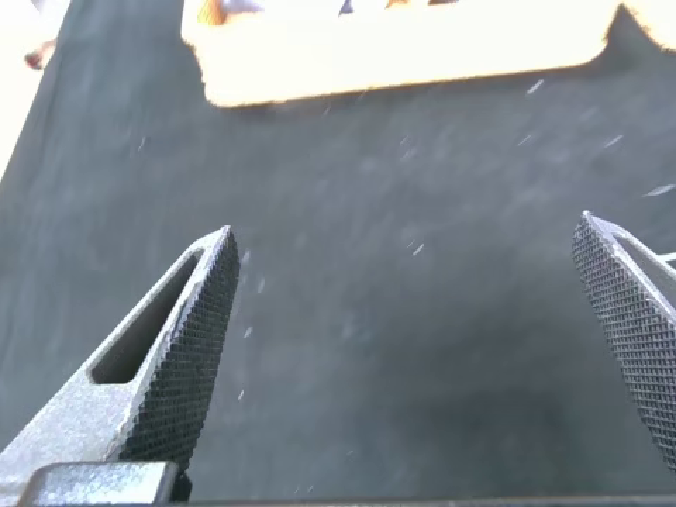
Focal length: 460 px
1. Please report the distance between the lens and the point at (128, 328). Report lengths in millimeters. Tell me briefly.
Somewhere near 87 mm.
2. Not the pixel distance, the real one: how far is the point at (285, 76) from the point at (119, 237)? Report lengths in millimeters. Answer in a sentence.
It's about 203 mm.
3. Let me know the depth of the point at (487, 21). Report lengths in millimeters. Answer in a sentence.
The point at (487, 21) sits about 391 mm away.
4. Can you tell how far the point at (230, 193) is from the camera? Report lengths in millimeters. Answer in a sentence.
It's about 383 mm away.
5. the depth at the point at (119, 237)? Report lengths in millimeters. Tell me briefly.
Roughly 368 mm from the viewpoint.
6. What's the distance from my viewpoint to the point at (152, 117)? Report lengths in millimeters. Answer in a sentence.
That's 444 mm.
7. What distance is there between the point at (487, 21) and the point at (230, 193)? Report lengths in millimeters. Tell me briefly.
approx 270 mm
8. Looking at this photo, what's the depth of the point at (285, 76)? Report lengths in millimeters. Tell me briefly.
Around 425 mm.
